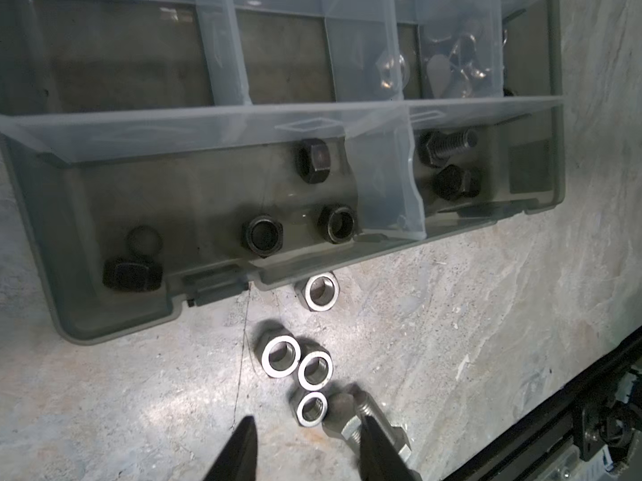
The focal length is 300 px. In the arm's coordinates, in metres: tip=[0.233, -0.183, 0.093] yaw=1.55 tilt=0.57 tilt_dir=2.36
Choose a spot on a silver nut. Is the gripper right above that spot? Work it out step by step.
Silver nut: pixel (277, 350)
Where the gripper would land: (243, 342)
Offset right in the picture ≈ 0.019 m
Offset up in the picture ≈ -0.007 m
Picture right, in the arm's axes = (cos(yaw), sin(yaw)) = (cos(1.55), sin(1.55)) = (0.021, 1.000)
Picture up, in the arm's axes = (-sin(yaw), cos(yaw)) = (-1.000, 0.021)
Move = offset right × picture right + offset up × picture up = 0.019 × (0.021, 1.000) + (-0.007) × (-1.000, 0.021) = (0.007, 0.019) m
New position = tip + move = (0.233, -0.183) + (0.007, 0.019) = (0.240, -0.164) m
Distance to move = √(0.007² + 0.019²) = 0.02025 m
Lined up (within 0.02 m)? 0.02025 ≥ 0.02, so no
